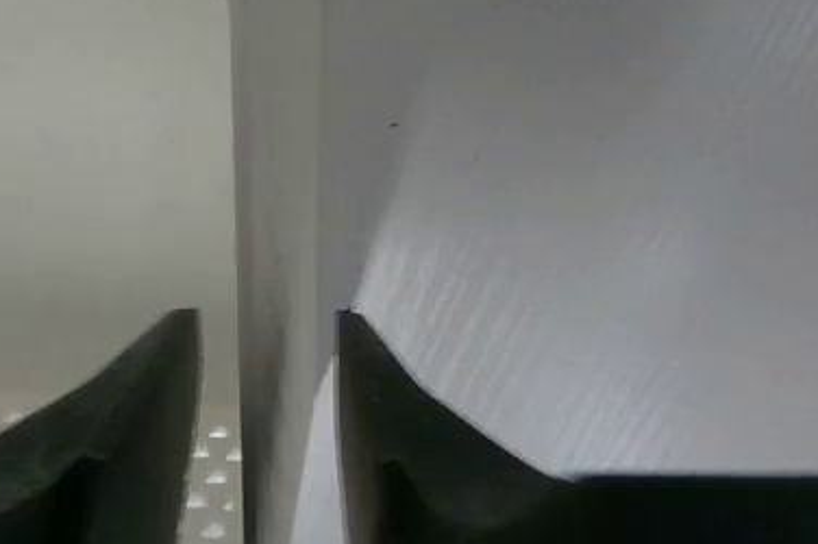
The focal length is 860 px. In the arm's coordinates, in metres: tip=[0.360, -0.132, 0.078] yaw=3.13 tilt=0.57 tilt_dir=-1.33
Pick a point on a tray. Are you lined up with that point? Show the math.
Tray: at (279, 144)
Going straight down, the gripper lands at: (316, 222)
Offset right in the picture ≈ -0.008 m
Offset up in the picture ≈ 0.019 m
Picture right, in the arm's axes = (cos(yaw), sin(yaw)) = (cos(3.13), sin(3.13)) = (-1.000, 0.012)
Picture up, in the arm's axes = (-sin(yaw), cos(yaw)) = (-0.012, -1.000)
Move = offset right × picture right + offset up × picture up = -0.008 × (-1.000, 0.012) + 0.019 × (-0.012, -1.000) = (0.008, -0.019) m
New position = tip + move = (0.360, -0.132) + (0.008, -0.019) = (0.368, -0.151) m
Length of the move = √(0.008² + (-0.019)²) = 0.021 m
Lined up (within 0.02 m)? 0.021 ≥ 0.02, so no
